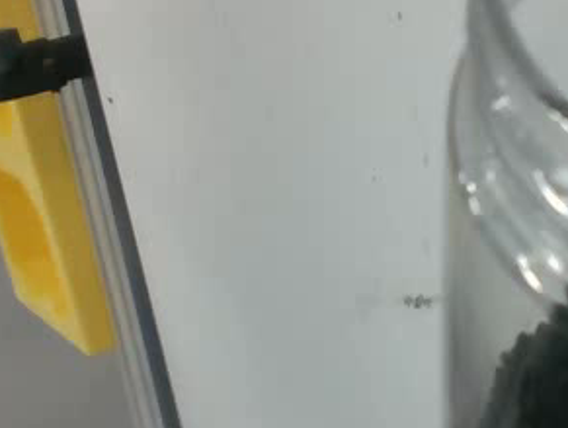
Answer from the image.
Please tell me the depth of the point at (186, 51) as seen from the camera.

53.7 cm.

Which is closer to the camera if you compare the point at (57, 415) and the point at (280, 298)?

The point at (280, 298).

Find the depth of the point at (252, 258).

55.1 cm.

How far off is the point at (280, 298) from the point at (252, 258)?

2.4 cm.

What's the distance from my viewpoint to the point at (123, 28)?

58.7 cm.

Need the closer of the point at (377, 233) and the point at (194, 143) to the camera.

The point at (377, 233).

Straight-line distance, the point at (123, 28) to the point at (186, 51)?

6.3 cm.

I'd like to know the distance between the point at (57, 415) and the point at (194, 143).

72.2 cm.

